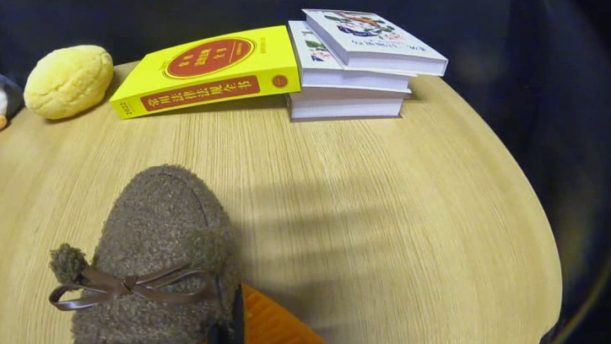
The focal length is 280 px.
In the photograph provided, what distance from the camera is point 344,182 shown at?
27.5cm

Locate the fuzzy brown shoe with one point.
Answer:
(162, 249)

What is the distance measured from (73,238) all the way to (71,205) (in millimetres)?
52

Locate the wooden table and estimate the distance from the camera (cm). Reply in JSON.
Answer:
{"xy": [399, 233], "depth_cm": 24.0}

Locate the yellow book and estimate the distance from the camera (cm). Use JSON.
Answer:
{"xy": [208, 72], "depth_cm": 31.1}

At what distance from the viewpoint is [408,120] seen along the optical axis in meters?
0.352

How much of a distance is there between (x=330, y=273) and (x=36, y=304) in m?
0.287

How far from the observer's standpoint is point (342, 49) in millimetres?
296

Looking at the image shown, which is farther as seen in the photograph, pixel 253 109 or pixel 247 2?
pixel 247 2

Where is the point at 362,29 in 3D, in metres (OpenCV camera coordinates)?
(0.101, -0.241, 0.362)

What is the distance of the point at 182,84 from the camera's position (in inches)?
11.86

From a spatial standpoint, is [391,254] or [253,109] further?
[253,109]

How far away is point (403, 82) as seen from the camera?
0.320 meters

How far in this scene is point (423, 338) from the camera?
6.91 inches

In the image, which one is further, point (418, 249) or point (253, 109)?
point (253, 109)

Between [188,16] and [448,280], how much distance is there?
66.0cm

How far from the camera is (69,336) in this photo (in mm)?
132

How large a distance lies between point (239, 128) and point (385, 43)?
0.762 feet

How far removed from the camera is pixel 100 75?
12.95 inches

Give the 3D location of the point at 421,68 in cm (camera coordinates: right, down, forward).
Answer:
(16.2, -15.0, 32.0)
